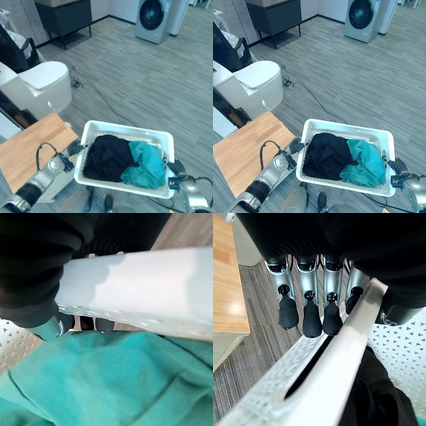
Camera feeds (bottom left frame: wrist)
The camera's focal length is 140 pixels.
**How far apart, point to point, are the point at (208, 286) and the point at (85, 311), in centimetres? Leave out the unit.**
5.5

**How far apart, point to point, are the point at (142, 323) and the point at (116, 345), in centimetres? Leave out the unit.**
2.8

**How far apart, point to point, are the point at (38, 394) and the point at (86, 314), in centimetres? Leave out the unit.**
7.4

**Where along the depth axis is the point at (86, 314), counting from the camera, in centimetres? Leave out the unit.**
9.0

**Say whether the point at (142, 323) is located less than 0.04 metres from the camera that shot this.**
no

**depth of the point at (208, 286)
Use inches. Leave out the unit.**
2.0

